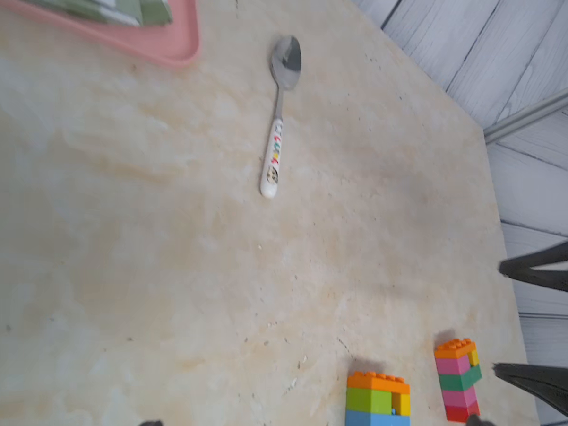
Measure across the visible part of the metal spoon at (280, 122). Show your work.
Physical span ≈ 17.1 cm
Endpoints: (275, 195), (287, 35)
Apparent span = √((287 − 275)² + (195 − 35)²) = 160 px
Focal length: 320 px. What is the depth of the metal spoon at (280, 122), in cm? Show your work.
Distance from the camera = focal length × physical span / apparent span = 320 × 17.1 / 160 = 34.2 cm
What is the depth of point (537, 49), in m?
0.630
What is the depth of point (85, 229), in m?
0.197
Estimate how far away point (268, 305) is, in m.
0.275
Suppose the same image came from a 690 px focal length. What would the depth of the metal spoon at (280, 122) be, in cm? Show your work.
Distance from the camera = focal length × physical span / apparent span = 690 × 17.1 / 160 = 73.7 cm
